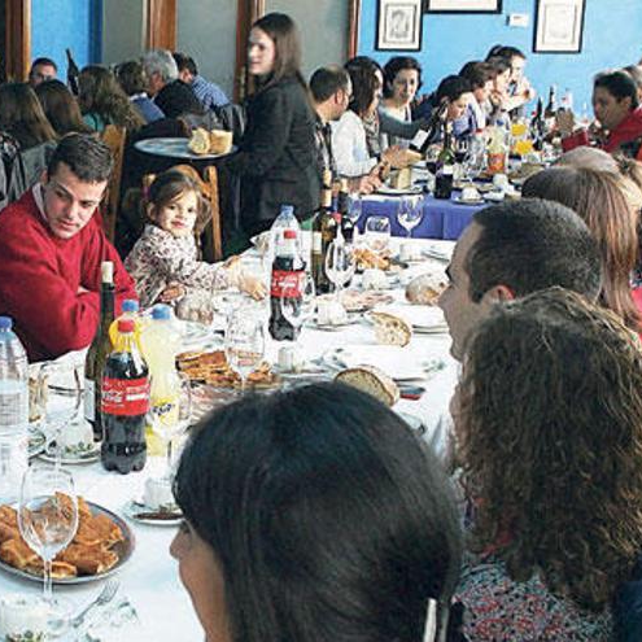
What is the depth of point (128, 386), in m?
2.084
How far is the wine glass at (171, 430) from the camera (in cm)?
217.0
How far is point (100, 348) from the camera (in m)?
2.270
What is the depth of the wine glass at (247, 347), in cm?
246.5
